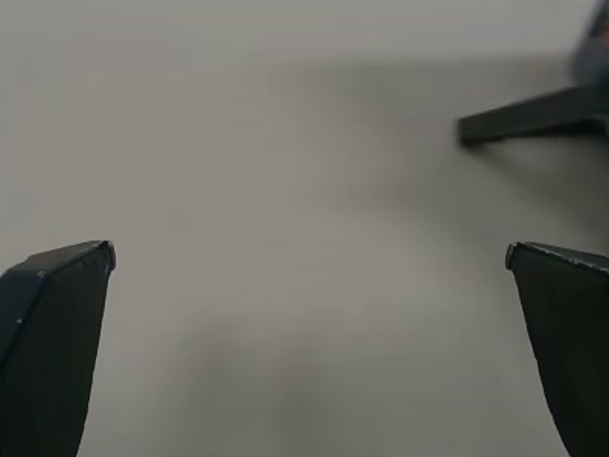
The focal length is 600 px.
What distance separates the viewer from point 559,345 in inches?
3.53

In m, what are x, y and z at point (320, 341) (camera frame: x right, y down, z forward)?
(0.004, 0.032, 0.173)

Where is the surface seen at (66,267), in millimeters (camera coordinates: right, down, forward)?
(-32, 5, 79)

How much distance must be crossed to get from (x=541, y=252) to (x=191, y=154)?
6.79 inches

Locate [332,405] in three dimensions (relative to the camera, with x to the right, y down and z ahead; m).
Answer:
(0.007, 0.045, 0.155)

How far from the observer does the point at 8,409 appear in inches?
2.43

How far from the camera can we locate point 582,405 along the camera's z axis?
8.4 centimetres

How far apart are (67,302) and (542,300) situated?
7.0 centimetres

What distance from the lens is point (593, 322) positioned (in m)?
0.08

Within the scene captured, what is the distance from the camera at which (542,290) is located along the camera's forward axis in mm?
95

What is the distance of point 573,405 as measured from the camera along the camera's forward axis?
86 millimetres

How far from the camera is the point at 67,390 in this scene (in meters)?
0.08

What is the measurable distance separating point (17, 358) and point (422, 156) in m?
0.21

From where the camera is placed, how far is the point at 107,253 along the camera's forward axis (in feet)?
0.33

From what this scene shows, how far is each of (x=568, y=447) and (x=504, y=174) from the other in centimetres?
17.7

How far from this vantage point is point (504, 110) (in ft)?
0.74
